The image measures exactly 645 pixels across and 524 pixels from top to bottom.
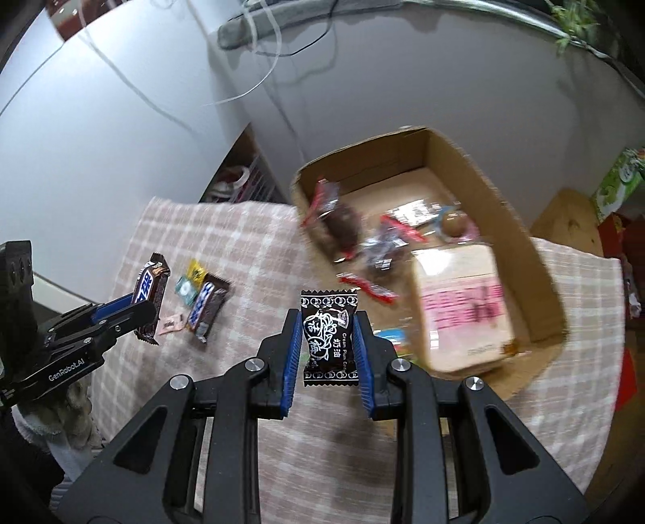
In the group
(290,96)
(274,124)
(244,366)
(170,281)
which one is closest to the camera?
(244,366)

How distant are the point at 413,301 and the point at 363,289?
1.88 inches

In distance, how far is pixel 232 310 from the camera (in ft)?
0.853

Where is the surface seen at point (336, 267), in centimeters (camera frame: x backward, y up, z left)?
(-24.5, -1.3, -1.2)

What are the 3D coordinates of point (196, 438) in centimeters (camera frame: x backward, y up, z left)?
(-5.5, -5.9, 4.1)

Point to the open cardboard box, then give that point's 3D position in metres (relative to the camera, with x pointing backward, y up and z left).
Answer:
[536,262], at (-0.152, -0.007, -0.179)

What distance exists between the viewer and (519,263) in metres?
0.175

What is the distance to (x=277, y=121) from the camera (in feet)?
2.089

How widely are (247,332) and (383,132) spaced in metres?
0.571

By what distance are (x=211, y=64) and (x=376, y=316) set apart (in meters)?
0.670

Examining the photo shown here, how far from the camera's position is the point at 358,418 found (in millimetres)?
187

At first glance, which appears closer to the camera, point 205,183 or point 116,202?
point 116,202

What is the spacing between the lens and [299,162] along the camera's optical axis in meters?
0.786

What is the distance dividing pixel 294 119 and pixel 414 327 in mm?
629

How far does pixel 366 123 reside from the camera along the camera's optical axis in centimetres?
56.9

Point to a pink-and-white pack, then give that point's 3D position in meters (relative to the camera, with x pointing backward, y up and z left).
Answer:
[464,310], at (-0.168, -0.044, -0.109)

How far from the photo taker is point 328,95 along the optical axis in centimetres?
51.9

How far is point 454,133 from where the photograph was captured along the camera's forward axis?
0.501 m

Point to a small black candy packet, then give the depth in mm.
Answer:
[329,343], 116 mm

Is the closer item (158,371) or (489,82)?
(158,371)
